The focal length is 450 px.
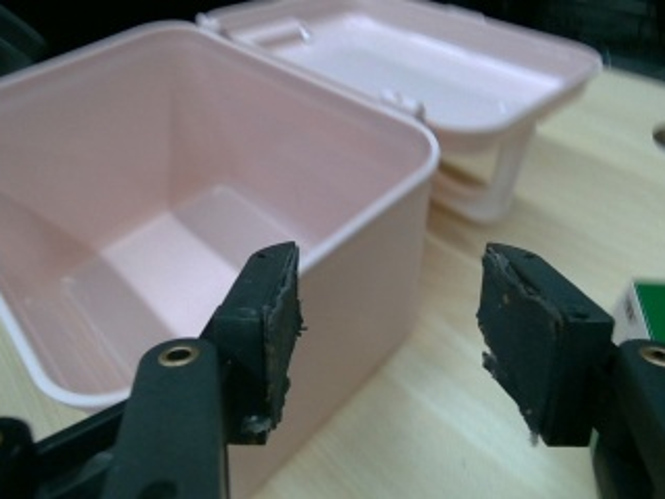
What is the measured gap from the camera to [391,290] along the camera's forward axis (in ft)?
0.66

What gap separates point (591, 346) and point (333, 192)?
0.664 feet

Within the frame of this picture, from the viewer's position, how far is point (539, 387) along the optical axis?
7.3cm

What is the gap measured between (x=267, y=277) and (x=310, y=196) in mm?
201

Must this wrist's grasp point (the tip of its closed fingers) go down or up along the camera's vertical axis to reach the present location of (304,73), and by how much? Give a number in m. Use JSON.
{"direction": "up", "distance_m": 0.093}

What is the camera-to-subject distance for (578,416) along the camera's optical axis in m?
0.07

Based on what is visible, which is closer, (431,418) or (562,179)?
(431,418)

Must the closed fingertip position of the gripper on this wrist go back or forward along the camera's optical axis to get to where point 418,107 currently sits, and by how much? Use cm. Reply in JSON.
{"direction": "forward", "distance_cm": 7.9}

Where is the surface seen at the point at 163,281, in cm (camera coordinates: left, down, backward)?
(11.2, 2.1, -30.5)

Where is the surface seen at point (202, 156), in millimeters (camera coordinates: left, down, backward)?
(95, -68, -337)

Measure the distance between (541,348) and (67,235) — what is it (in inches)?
12.16

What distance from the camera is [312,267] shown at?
141 millimetres

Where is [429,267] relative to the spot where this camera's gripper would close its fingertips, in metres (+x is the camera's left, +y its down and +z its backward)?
(-0.051, 0.005, -0.186)

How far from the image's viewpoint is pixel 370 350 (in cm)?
22.6

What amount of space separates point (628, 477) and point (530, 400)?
0.02 m

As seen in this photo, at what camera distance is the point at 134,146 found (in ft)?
0.99

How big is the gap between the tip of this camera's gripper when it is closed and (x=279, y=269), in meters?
0.03

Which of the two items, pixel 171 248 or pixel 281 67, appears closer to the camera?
pixel 281 67

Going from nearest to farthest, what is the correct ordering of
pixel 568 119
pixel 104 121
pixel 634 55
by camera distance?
pixel 104 121 → pixel 568 119 → pixel 634 55

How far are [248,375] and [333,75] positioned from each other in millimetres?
261

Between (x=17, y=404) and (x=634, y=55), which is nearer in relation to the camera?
(x=17, y=404)

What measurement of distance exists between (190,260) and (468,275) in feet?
0.62

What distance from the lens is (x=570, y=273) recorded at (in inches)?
11.16

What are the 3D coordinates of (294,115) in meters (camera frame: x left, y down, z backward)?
(0.020, -0.072, -0.242)

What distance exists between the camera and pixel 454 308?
0.900 feet

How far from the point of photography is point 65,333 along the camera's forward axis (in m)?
0.29

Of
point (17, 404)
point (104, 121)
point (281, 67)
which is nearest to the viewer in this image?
point (281, 67)
